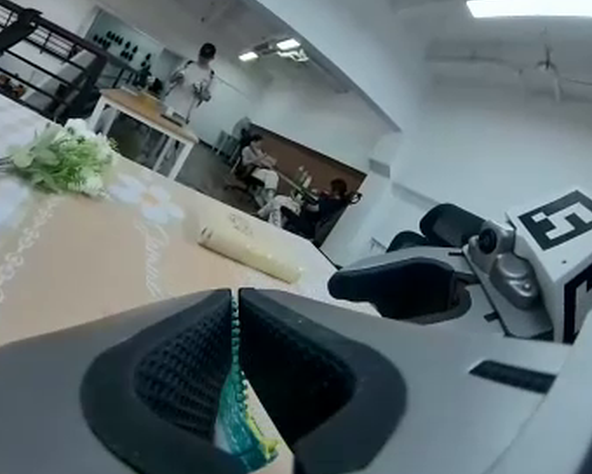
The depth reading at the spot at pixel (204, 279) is 0.39m.
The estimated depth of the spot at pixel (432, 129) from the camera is 3.39m.
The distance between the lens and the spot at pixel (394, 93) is 3.20m.
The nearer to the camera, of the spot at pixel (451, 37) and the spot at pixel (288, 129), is the spot at pixel (451, 37).
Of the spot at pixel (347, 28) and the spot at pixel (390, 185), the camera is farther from the spot at pixel (390, 185).
